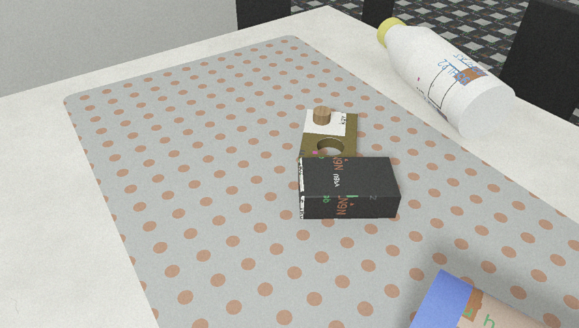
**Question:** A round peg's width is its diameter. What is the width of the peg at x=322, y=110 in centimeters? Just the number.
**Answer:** 1.5

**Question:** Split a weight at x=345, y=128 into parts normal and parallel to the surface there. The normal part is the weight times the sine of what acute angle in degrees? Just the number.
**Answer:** 90

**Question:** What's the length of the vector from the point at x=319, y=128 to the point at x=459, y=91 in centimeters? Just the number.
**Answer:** 11.3

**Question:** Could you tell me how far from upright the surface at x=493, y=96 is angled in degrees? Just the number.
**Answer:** 0

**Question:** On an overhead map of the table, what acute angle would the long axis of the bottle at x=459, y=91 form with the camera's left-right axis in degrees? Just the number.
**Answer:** 72

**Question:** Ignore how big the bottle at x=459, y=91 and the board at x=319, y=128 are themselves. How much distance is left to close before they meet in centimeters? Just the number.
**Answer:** 6.3

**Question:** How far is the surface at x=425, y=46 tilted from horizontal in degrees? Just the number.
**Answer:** 29

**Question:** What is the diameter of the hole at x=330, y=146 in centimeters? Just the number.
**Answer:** 2.1

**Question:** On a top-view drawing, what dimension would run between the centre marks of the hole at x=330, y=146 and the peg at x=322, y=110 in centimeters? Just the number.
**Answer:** 3.4

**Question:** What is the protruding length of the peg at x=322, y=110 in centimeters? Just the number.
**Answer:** 0.9

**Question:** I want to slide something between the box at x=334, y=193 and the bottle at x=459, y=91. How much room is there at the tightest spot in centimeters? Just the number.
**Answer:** 7.5

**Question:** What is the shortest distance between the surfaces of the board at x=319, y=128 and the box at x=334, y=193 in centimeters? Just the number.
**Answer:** 0.5

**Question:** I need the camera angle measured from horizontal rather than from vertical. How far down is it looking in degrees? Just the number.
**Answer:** 42

